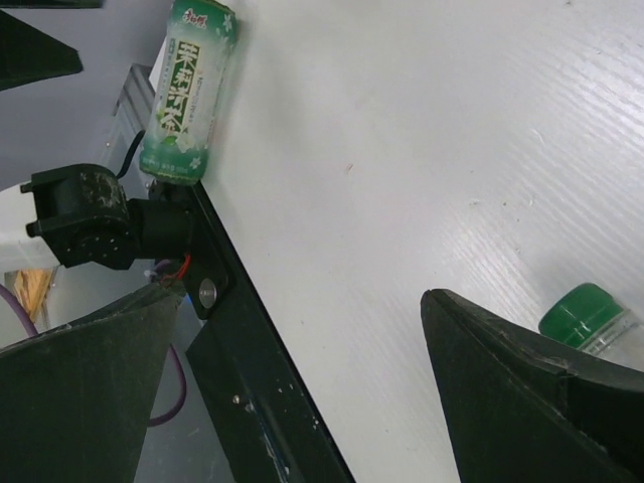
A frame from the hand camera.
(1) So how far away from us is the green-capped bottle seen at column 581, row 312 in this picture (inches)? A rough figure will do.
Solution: 7 inches or so.
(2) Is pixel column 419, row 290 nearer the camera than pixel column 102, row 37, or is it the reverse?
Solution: Pixel column 419, row 290 is in front.
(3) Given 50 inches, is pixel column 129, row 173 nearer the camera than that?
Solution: yes
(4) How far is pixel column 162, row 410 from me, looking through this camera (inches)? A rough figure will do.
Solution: 20 inches from the camera.
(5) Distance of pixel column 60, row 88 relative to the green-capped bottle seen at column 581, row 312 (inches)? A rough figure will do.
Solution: It comes to 26 inches.
